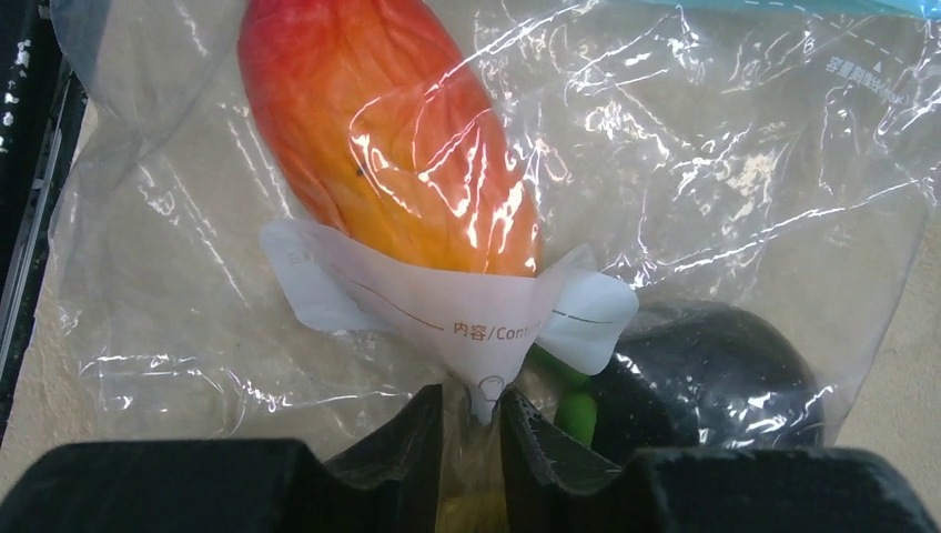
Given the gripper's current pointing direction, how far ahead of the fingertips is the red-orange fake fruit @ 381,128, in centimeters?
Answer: 1.5 centimeters.
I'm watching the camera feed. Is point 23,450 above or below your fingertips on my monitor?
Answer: In the image, point 23,450 is below the fingertips.
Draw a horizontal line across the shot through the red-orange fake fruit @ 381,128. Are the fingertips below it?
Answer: Yes.
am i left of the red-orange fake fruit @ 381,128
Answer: No
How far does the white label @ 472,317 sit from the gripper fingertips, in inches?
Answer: Around 1.7 inches, I'd say.
